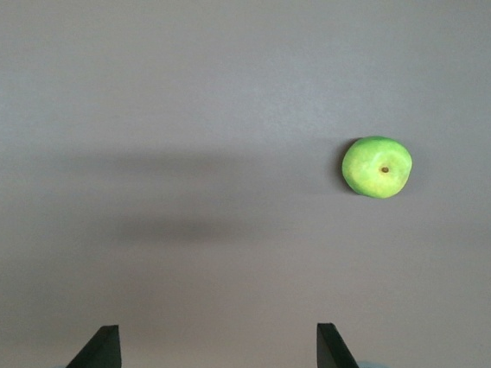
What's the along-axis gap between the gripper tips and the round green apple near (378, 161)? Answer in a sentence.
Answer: Only counting the approach direction, the round green apple near (378, 161) is forward of the fingertip plane by 10.0in.
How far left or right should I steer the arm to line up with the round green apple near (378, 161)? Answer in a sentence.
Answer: The off-center distance of the round green apple near (378, 161) from the gripper centerline is 7.1in to the right.
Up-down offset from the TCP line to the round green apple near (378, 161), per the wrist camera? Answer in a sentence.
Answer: The TCP, moving up or down in the tool frame to center on the round green apple near (378, 161), needs to go 3.5in up.
